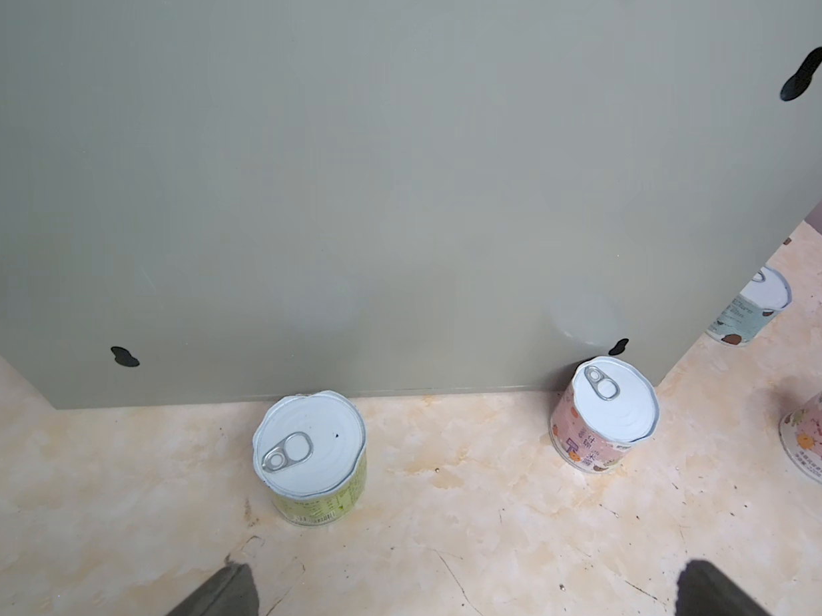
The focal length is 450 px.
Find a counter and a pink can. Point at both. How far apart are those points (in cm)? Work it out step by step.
Counter: at (455, 529), depth ≈ 34.7 cm
Pink can: at (611, 416), depth ≈ 35.7 cm
Gap across the image ≈ 14.9 cm
Depth gap = 35.7 − 34.7 = 1.0 cm
Distance = √(gap across the image² + depth gap²) = √(14.9² + 1.0²) = 14.9 cm
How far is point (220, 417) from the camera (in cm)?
36.8
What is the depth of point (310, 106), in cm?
19.9
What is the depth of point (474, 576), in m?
0.330
